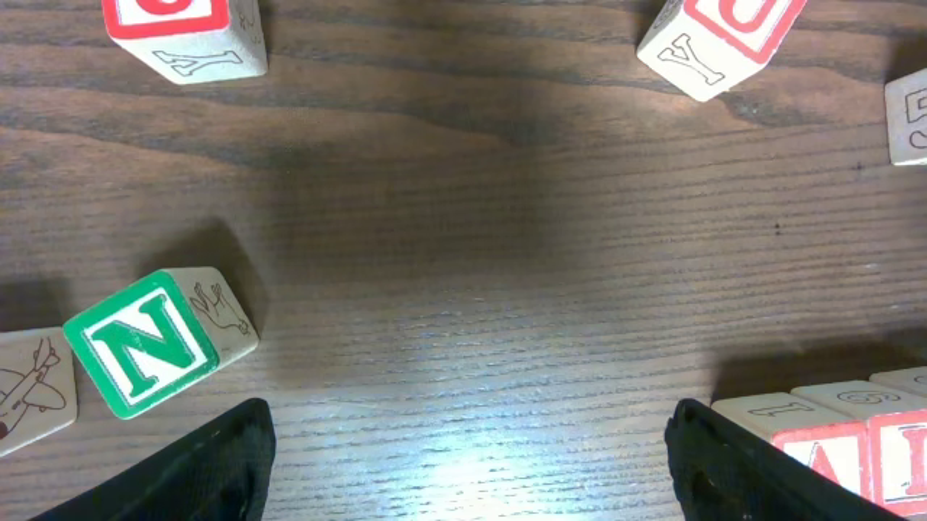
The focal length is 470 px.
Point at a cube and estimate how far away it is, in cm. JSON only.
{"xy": [713, 38], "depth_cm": 13.2}
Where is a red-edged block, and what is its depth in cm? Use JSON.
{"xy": [871, 403], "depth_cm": 14.6}
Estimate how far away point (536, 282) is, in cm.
15.8
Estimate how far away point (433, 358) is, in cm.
15.5
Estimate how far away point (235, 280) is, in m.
0.149
